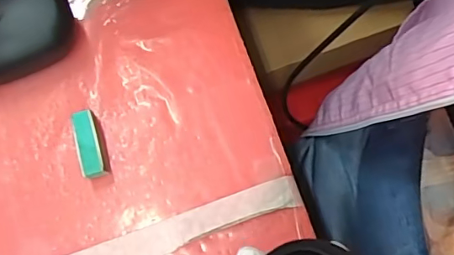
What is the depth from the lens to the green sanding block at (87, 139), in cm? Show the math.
Edges: (82, 110), (95, 177)
Actual size across the view ≈ 4.2 cm
Apparent size = √((95 − 82)² + (177 − 110)²) = 68 px
Focal length ≈ 490 px
Depth = focal length × actual size / apparent size = 490 × 4.2 / 68 = 30.3 cm
